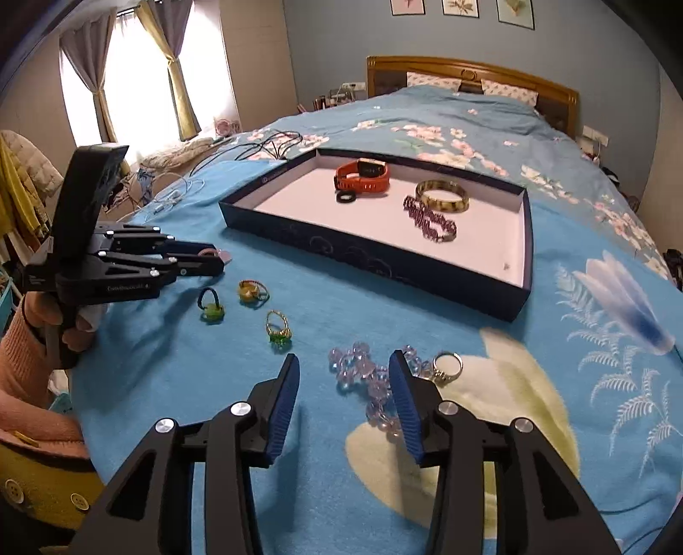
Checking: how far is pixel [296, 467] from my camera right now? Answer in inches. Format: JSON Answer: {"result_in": 4.4}
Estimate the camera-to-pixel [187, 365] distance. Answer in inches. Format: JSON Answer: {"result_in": 6.1}
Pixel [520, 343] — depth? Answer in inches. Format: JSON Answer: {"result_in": 5.6}
